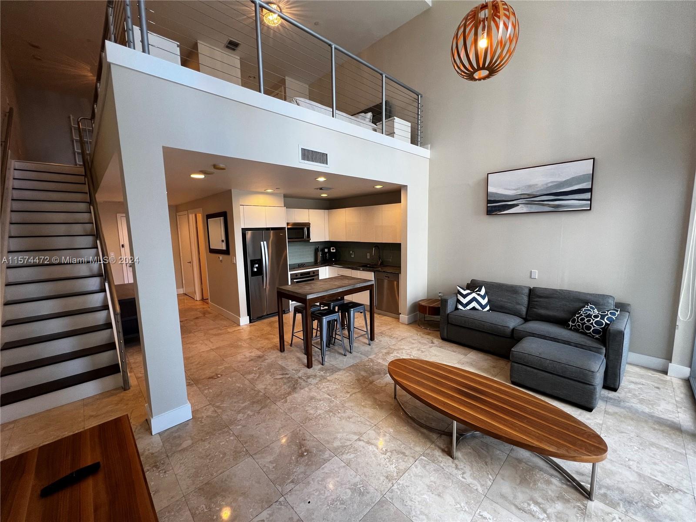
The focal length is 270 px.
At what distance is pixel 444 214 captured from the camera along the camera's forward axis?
4766mm

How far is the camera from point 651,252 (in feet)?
9.95

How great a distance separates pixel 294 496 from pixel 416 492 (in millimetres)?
787

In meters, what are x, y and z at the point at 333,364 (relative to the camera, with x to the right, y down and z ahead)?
(-0.18, 1.30, 3.45)

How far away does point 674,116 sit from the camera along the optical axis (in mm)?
2834

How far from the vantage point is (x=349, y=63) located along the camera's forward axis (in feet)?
19.6

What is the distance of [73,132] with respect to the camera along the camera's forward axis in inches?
258

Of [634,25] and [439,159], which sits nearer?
[634,25]

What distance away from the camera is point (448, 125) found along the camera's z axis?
4.54 meters

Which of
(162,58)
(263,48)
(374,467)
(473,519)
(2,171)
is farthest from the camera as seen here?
(263,48)

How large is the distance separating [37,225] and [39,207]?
0.44 meters

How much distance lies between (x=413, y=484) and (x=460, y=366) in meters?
1.82

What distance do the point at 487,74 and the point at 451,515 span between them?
293cm

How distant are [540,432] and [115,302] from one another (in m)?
3.91

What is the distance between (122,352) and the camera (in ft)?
9.70

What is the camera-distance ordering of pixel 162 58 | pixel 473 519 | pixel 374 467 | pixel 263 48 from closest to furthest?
pixel 473 519
pixel 374 467
pixel 162 58
pixel 263 48

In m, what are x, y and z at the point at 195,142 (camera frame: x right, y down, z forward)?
(-1.33, -1.03, 2.38)

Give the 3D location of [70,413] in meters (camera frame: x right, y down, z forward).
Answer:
(-2.70, 1.48, 2.66)

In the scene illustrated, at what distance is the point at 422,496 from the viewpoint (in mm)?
1737

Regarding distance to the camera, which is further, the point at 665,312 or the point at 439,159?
the point at 439,159

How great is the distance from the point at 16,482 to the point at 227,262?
4214 millimetres

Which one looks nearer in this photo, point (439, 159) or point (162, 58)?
point (162, 58)

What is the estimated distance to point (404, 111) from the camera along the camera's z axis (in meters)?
5.14
